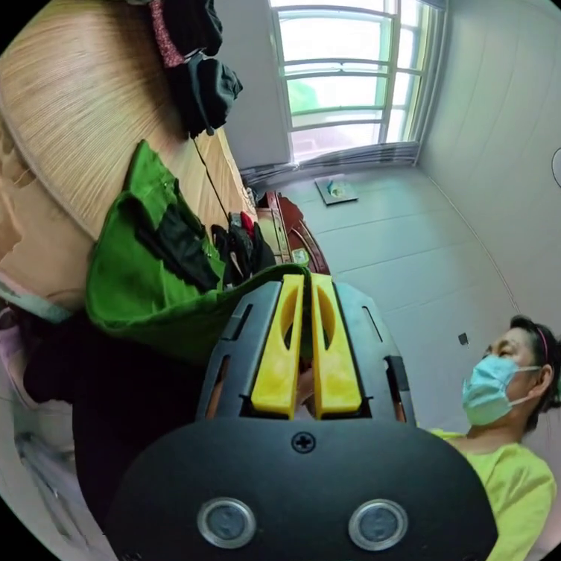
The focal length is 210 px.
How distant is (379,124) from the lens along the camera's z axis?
2.536 meters

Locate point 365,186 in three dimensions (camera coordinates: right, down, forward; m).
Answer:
(1.276, -1.450, 2.855)

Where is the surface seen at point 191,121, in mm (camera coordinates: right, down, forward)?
(-403, -679, 717)

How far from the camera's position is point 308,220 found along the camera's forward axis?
271.2cm

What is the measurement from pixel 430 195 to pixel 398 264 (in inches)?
61.58

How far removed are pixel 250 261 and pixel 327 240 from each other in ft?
5.048

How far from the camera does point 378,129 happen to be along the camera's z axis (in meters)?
2.610

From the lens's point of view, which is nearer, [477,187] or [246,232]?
[246,232]

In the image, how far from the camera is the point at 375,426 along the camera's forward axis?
46 mm

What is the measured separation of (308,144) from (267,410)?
11.418ft

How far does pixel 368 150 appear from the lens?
9.025ft

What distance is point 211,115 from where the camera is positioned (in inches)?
27.77

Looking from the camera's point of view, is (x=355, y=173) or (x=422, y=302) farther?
(x=355, y=173)

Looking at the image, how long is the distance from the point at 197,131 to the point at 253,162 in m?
2.308

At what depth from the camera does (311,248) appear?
2390mm

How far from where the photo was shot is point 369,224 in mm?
2520

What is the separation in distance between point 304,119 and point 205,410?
3.342 m

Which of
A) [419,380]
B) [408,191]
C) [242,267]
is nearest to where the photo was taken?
[242,267]

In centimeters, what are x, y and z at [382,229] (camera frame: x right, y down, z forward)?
(130.9, -67.2, 245.6)

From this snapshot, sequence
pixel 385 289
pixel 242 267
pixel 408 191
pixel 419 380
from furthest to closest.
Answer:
pixel 408 191, pixel 385 289, pixel 419 380, pixel 242 267

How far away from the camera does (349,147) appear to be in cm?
279.0

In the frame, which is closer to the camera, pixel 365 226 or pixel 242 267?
pixel 242 267

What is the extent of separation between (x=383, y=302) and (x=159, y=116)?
2267 millimetres
